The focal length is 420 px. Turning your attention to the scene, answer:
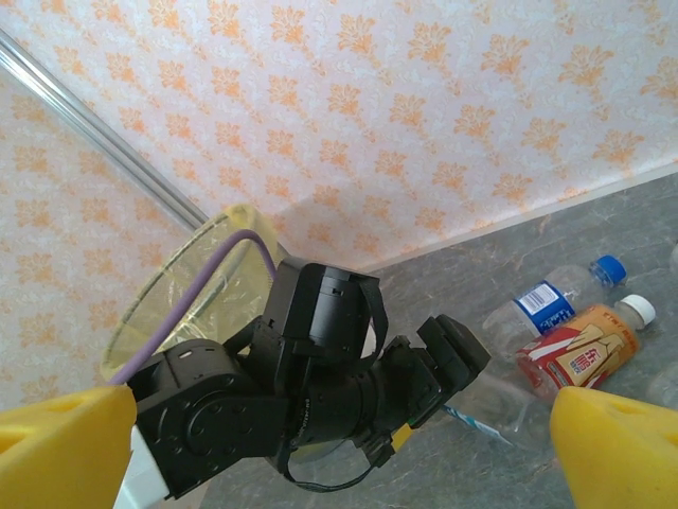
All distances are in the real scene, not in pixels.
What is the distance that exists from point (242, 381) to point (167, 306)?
43.3 cm

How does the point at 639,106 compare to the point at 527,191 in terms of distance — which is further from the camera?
the point at 527,191

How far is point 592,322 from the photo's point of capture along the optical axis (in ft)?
1.254

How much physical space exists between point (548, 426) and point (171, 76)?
0.703 m

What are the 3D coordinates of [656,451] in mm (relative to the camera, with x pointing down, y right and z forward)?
(31, 49, 64)

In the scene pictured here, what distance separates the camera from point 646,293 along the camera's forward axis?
1.398 feet

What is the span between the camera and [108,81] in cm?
69.6

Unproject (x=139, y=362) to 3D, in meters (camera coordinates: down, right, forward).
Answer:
(0.070, -0.128, 0.258)

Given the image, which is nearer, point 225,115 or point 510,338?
point 510,338

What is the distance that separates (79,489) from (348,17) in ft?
1.860

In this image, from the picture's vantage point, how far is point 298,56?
1.901 ft

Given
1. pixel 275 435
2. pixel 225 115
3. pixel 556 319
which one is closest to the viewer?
pixel 275 435

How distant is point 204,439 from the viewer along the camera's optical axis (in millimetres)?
219

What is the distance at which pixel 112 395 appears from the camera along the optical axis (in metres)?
0.085

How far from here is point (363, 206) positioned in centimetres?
73.8

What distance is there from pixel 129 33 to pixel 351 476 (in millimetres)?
703

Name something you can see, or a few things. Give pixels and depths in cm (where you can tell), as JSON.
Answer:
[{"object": "blue-labelled bottle", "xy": [552, 302], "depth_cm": 42.8}, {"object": "bin", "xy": [177, 294]}, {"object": "orange-red labelled bottle", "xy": [578, 350], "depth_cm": 37.1}]

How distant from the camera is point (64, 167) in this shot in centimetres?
71.2
